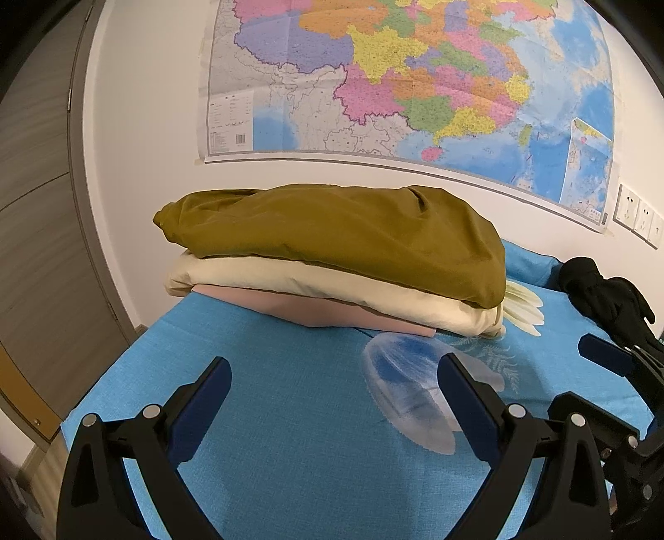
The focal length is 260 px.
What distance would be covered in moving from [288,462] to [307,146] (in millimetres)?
481

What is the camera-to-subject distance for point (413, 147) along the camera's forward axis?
0.379 m

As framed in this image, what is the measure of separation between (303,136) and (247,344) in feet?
1.272

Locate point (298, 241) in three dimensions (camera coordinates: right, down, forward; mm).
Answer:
(-32, -40, 233)

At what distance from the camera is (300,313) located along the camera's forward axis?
25.7 centimetres

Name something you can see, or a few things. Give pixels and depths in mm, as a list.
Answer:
- coloured map [414,79]: 309 mm

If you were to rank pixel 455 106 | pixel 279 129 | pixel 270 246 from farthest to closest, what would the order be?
pixel 279 129, pixel 455 106, pixel 270 246

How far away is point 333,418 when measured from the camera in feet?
0.581

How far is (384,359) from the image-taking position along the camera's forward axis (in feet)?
0.758

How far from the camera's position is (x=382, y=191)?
0.289 m

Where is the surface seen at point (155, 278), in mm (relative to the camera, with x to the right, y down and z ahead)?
(-671, -23, 797)

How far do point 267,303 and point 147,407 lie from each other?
20.5 centimetres

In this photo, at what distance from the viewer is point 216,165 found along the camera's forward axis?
0.503 metres

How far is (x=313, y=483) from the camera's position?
132 millimetres

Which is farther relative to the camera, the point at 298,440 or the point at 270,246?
the point at 270,246

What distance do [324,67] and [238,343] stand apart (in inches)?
18.50

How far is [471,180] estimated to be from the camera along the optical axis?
1.226ft

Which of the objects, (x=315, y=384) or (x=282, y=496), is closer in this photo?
(x=282, y=496)
